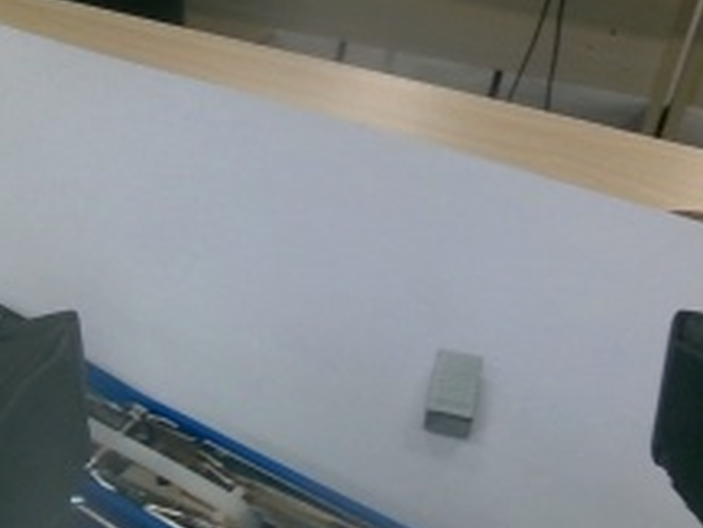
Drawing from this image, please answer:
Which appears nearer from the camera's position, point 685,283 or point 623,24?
point 685,283

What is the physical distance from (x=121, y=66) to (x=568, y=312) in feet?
0.890

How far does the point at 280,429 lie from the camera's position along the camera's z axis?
18.9cm

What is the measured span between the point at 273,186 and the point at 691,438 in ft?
0.712

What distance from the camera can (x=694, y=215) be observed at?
0.313 m

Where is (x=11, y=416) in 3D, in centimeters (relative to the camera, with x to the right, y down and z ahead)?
(-3.6, 1.6, 7.1)

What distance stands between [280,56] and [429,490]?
1.097 feet

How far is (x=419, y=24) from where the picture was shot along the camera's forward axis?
141.0cm

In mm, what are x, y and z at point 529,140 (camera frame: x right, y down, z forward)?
(89, -61, 363)

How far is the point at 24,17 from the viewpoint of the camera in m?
0.497

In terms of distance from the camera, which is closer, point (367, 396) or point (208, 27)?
point (367, 396)

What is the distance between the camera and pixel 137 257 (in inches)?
9.74

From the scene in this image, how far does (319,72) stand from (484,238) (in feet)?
0.685

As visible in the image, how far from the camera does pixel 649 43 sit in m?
1.289

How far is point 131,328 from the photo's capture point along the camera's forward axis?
21.8 cm

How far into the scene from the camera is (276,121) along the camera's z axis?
0.329 m

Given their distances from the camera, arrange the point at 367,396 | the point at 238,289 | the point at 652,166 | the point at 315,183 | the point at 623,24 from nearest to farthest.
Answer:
the point at 367,396, the point at 238,289, the point at 315,183, the point at 652,166, the point at 623,24

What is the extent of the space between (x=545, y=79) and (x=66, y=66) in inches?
44.93

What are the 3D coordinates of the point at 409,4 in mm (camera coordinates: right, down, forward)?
(111, -501, 1400)

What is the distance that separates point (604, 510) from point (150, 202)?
19.4 centimetres

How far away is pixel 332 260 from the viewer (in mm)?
247

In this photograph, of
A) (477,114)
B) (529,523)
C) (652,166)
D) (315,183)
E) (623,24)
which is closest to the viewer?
(529,523)

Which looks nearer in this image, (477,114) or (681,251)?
(681,251)
